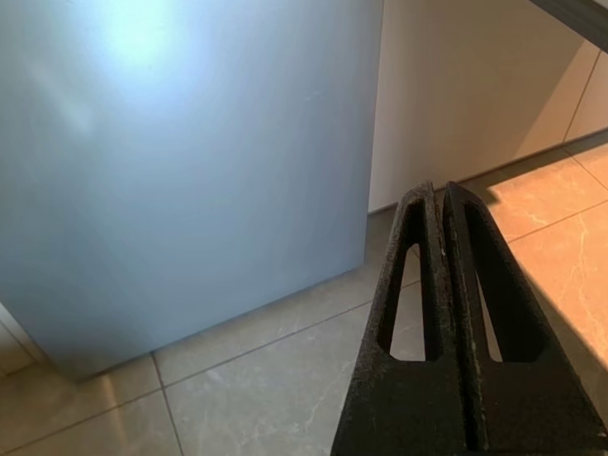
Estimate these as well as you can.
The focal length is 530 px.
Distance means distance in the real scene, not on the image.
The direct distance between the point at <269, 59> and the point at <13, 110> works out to 29.2 centimeters.
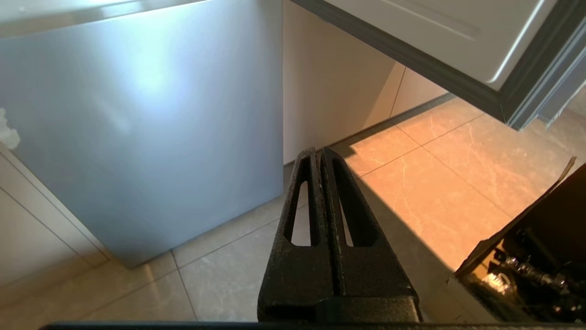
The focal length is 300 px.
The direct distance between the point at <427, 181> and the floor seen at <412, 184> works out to 6.8 centimeters.
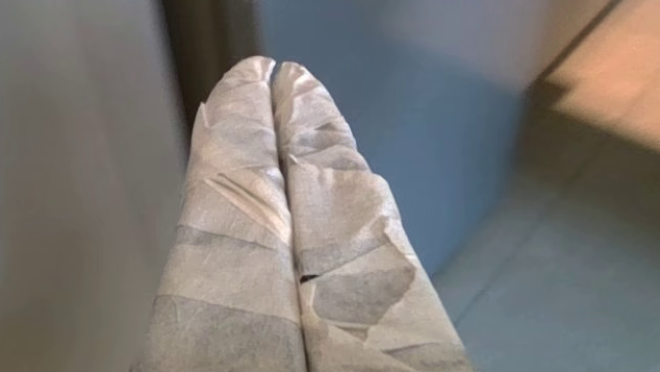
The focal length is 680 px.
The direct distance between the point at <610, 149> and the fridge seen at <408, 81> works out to 82.8 centimeters.
